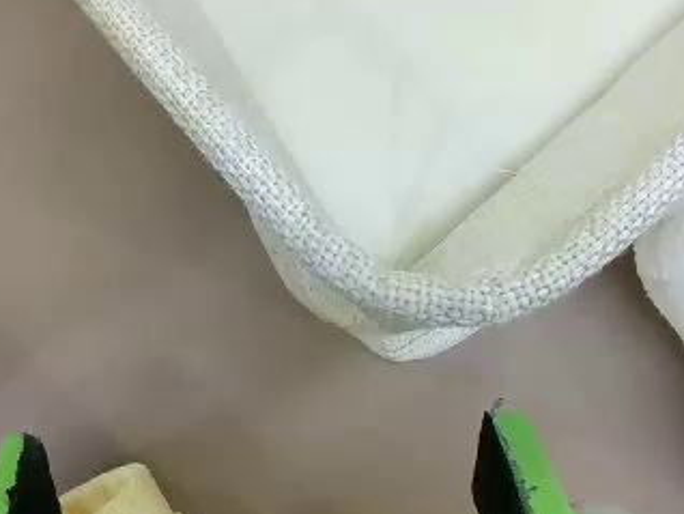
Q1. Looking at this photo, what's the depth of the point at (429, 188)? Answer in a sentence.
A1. Seen from the camera, the point at (429, 188) lies at a depth of 0.242 m.

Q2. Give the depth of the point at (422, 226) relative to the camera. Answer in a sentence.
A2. Along the camera's viewing axis, the point at (422, 226) is 0.241 m out.

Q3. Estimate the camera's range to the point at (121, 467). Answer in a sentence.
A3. The photo places the point at (121, 467) at a depth of 0.225 m.

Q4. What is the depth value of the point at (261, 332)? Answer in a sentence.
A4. From the lens, the point at (261, 332) is about 0.246 m away.

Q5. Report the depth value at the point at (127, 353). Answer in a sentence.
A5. The camera is separated from the point at (127, 353) by 0.247 m.

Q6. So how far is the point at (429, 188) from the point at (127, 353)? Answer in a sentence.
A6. The straight-line distance between the point at (429, 188) and the point at (127, 353) is 0.111 m.

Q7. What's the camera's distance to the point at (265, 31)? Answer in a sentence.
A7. The camera sees the point at (265, 31) at a depth of 0.246 m.

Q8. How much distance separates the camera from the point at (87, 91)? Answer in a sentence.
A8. From the lens, the point at (87, 91) is about 0.253 m away.

